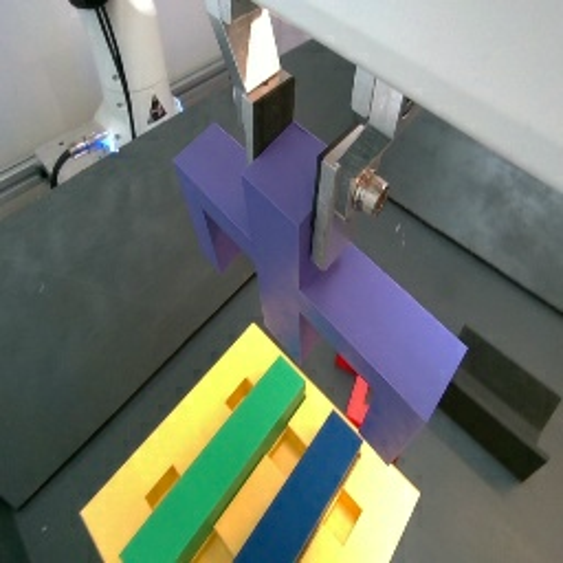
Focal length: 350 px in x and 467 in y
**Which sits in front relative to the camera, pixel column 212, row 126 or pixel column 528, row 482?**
pixel column 212, row 126

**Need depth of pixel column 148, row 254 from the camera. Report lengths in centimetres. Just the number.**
44.8

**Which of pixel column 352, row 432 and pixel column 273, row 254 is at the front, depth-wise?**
pixel column 273, row 254

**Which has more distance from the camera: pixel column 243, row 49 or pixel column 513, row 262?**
pixel column 513, row 262

